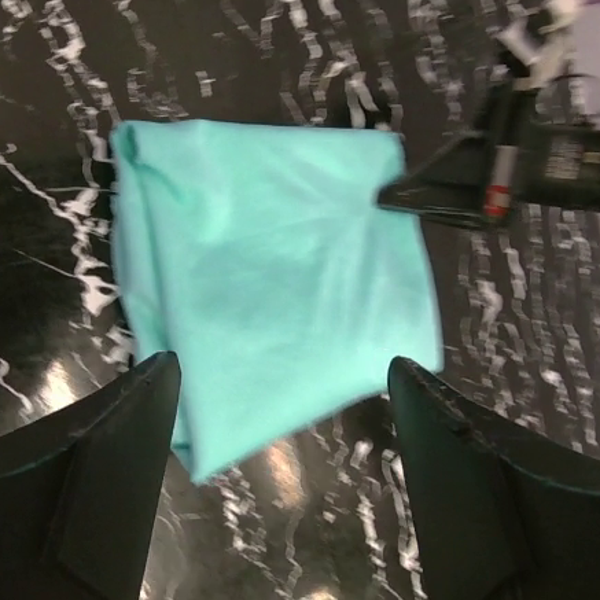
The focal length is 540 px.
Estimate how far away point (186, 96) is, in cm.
33.3
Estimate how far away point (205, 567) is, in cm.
33.3
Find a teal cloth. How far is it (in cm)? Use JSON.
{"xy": [262, 267], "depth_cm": 33.0}
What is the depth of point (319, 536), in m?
0.39
